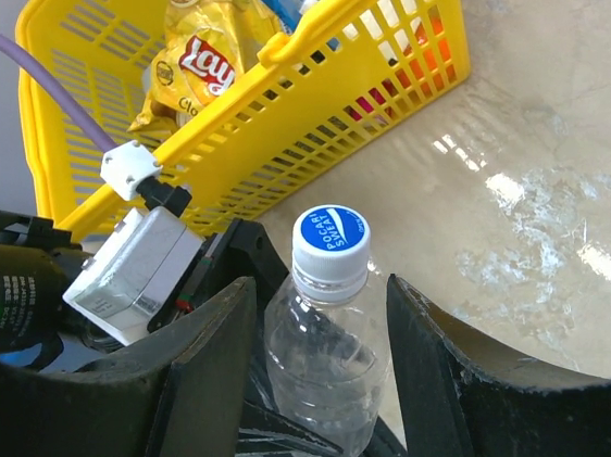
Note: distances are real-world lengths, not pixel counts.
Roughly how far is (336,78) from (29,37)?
397 mm

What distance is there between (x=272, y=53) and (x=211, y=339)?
24.4cm

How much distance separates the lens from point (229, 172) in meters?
0.440

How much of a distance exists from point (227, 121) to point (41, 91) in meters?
0.289

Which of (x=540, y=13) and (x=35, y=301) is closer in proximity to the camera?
(x=35, y=301)

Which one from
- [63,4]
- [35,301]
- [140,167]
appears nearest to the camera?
[140,167]

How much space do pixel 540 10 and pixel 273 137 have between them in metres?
0.310

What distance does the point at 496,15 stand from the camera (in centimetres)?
45.7

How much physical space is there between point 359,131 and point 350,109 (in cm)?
4.1

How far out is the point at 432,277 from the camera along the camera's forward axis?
1.478 feet

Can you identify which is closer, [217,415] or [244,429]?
[217,415]

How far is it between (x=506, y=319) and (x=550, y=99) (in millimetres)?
224

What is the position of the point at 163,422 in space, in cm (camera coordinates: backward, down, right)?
(-6.6, 3.0, -2.2)

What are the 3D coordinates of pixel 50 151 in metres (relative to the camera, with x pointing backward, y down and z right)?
(-0.457, -0.081, -0.268)

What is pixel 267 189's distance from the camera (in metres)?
0.513

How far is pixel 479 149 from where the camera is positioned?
44.4 cm

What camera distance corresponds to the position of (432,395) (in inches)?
3.34

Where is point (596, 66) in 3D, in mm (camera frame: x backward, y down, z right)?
(-397, -156, 280)

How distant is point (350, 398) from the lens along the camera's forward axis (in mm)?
210

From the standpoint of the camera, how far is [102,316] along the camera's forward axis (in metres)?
0.167

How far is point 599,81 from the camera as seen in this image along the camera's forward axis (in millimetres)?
394

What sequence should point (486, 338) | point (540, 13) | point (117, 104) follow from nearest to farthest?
point (486, 338) < point (540, 13) < point (117, 104)

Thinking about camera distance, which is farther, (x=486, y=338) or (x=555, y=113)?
(x=555, y=113)
